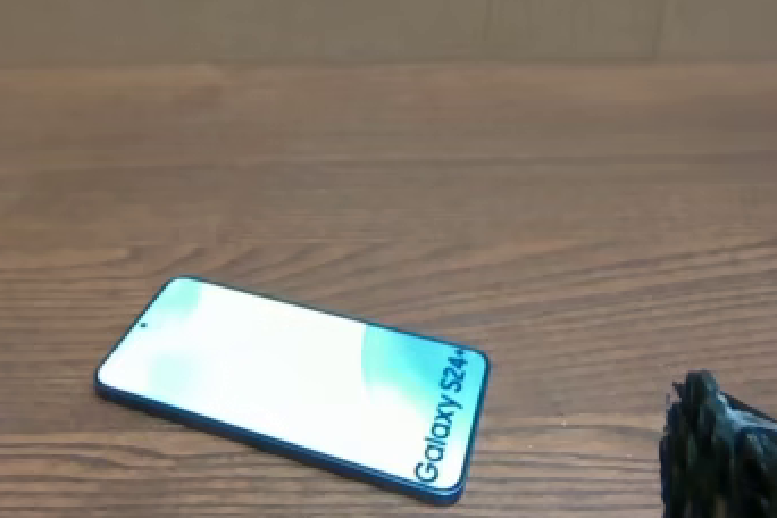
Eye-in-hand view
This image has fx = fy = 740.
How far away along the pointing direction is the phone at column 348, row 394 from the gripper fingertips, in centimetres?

15.9 cm or so.

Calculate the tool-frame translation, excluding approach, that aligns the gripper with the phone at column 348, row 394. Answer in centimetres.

Shift 0.9 cm to the right and 14.7 cm down.

